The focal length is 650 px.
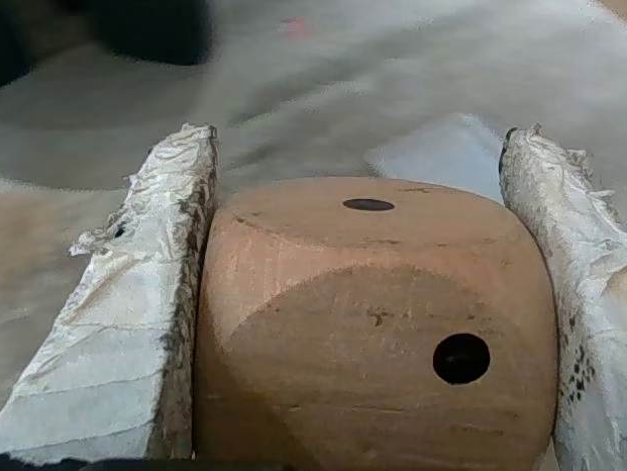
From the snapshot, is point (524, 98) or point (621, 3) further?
point (621, 3)

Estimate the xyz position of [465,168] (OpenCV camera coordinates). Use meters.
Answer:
(0.229, -0.103, 0.981)

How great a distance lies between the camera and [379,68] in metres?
1.15

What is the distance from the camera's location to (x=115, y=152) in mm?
1086

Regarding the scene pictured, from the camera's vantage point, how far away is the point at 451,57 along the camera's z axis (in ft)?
3.76

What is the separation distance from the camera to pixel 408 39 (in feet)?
3.91

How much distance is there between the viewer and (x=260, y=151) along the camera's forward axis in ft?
3.44

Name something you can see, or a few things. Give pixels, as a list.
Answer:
- tan wooden die (364,326)

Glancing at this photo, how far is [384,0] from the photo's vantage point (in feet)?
4.17

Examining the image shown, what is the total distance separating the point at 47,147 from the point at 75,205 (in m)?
0.16

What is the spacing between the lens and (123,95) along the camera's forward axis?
1.18m

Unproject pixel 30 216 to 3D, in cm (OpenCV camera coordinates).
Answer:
(-44.8, -3.0, 101.6)

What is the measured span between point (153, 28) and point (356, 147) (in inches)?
17.60

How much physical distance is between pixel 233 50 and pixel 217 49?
3.5 centimetres

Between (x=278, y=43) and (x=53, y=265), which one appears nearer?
(x=53, y=265)

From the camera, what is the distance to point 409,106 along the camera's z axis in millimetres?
1078

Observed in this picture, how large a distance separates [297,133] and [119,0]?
1.361 ft
